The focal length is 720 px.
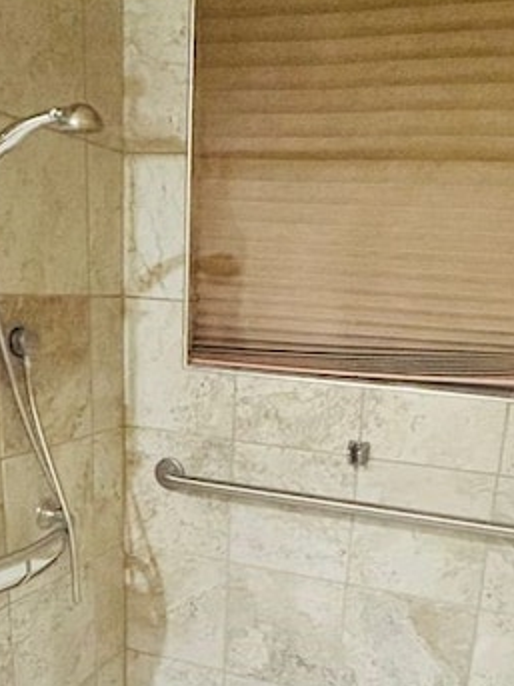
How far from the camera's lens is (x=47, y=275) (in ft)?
4.65

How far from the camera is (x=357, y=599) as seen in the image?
146 cm

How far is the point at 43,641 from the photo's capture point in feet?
4.55

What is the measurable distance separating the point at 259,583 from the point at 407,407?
20.3 inches

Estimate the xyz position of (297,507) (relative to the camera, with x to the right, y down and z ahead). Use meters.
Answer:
(0.09, 0.35, 1.49)

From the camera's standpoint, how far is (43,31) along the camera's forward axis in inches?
55.5

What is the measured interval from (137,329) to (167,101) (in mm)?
444

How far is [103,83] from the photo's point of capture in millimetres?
1569

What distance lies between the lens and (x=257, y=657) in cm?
155

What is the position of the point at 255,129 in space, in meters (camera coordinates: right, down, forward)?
(0.00, -0.38, 1.54)

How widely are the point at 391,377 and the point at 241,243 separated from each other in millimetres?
408

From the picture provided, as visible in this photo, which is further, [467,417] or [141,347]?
[141,347]

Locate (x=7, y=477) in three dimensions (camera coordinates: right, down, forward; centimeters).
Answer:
(-45, 25, 131)

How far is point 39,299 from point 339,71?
684 millimetres

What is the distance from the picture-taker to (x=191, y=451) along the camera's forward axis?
1.60 m

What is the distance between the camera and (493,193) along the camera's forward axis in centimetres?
137

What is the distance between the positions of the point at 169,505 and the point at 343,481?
0.42m

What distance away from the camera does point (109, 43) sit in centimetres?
159

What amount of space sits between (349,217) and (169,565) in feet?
2.80

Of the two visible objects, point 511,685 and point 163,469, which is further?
point 163,469
